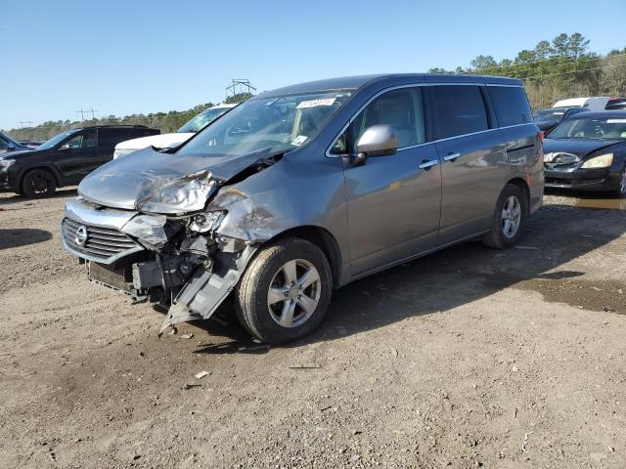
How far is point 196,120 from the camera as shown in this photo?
13.1 metres

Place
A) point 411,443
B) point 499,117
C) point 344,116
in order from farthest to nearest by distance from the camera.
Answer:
point 499,117
point 344,116
point 411,443

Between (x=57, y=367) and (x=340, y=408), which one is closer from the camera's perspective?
(x=340, y=408)

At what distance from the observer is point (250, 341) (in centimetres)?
415

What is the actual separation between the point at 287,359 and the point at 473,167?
9.75ft

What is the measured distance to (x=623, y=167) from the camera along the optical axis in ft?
30.5

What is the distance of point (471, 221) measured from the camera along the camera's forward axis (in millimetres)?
5746

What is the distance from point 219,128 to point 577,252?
4306mm

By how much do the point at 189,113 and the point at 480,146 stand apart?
119 feet

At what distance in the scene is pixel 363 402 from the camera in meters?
3.23

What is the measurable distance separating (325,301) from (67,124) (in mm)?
68419

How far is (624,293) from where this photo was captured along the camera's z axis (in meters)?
4.90

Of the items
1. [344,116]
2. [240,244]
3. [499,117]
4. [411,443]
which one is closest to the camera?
[411,443]

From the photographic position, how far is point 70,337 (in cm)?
439

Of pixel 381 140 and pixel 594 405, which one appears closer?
pixel 594 405

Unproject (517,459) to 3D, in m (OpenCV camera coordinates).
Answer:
(1.01, 1.11, 2.66)

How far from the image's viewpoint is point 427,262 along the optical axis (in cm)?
609

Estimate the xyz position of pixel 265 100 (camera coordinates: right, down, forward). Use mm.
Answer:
(-467, -1323, 5340)

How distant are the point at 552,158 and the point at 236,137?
682 centimetres

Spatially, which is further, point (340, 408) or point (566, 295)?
point (566, 295)

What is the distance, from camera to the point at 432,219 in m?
5.12

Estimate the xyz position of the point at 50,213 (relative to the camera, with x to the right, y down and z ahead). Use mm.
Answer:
(-5062, -405, 10461)

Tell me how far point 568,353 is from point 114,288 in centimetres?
329
